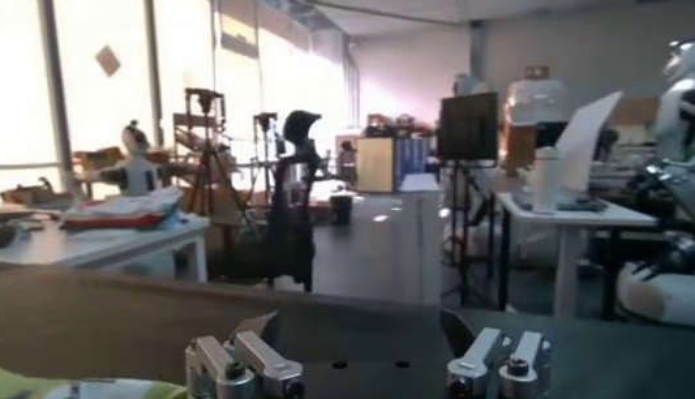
the depth at point [618, 305]?
Roughly 250 cm.
Point [252, 39] from point [603, 356], distance?
Roughly 753 cm.
How far does the camera sit from point [338, 286]?
Roughly 313 cm.
